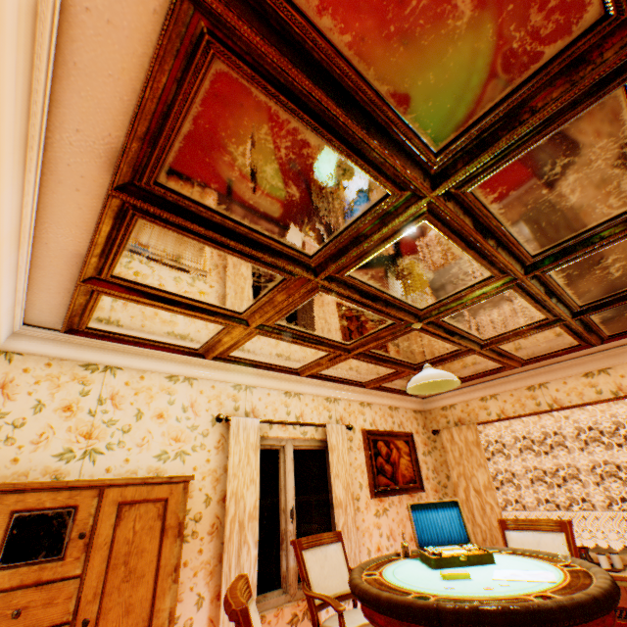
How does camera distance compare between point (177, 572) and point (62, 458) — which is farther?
point (62, 458)

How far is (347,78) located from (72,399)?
3384 mm

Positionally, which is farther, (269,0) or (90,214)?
(90,214)

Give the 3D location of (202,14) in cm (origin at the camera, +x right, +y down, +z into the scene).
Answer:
(-38, -102, 106)

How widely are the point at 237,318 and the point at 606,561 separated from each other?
5355 millimetres

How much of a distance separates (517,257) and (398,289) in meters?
0.92

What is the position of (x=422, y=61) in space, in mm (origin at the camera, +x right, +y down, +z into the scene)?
(433, -1000, 1242)

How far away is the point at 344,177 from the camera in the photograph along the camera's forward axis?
1.69 metres

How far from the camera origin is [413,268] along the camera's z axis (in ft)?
8.13

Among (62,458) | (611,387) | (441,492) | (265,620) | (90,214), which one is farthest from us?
(441,492)

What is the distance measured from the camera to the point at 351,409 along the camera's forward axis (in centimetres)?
527

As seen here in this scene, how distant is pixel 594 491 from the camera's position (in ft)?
15.0

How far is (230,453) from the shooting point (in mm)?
3547

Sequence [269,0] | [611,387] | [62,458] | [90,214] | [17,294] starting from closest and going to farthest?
1. [269,0]
2. [90,214]
3. [17,294]
4. [62,458]
5. [611,387]

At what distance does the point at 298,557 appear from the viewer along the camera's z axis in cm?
310

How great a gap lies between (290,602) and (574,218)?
4527mm

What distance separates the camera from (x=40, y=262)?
7.00ft

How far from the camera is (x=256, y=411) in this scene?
4098 millimetres

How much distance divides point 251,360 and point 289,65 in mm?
3234

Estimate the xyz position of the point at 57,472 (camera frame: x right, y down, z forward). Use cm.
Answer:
(-217, 135, 265)

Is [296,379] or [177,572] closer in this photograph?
[177,572]

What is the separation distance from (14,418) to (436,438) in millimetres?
6417

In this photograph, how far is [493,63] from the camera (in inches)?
49.8
